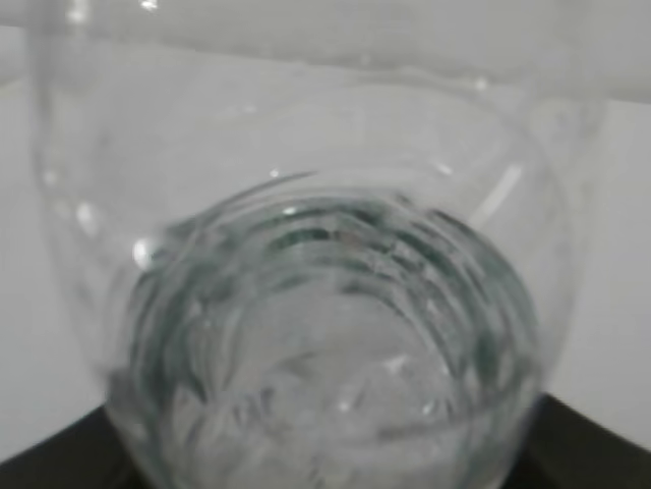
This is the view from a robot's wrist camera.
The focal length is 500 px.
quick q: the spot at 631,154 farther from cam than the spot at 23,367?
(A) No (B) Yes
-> (B)
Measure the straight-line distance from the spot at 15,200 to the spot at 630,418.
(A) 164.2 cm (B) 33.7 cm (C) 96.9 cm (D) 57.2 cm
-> (B)
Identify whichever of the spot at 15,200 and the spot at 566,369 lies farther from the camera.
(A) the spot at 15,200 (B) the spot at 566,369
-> (A)
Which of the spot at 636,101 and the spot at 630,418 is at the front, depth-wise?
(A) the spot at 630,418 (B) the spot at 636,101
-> (A)
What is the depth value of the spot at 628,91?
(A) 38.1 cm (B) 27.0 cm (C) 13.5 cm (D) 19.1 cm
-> (A)
